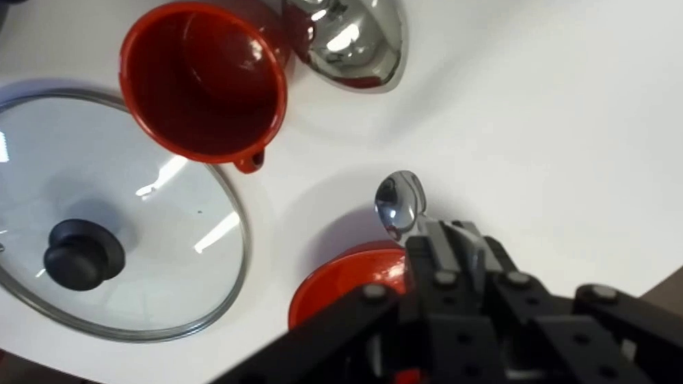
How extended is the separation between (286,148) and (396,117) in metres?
0.09

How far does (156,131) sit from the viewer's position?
0.978ft

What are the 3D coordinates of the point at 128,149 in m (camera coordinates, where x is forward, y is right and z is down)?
(0.391, -0.164, -0.033)

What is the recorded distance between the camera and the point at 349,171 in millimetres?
392

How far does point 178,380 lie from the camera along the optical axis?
531 millimetres

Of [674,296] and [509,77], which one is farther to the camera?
[674,296]

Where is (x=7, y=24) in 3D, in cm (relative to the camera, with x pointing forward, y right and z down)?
(35.0, -22.7, -11.4)

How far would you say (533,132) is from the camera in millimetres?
369

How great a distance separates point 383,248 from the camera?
36.5 cm

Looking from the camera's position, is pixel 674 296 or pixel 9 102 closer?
pixel 9 102

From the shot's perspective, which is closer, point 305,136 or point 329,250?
point 305,136

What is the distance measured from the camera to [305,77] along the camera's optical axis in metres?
0.36

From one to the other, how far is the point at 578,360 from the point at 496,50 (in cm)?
28.7

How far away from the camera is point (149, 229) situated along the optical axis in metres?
0.43

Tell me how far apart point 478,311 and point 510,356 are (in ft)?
0.04

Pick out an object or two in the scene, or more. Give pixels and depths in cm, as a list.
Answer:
- red mug (206, 89): 35.5 cm
- steel ladle (357, 38): 32.9 cm

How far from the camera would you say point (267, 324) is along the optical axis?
1.588 ft

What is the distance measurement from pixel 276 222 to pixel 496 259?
0.969 feet
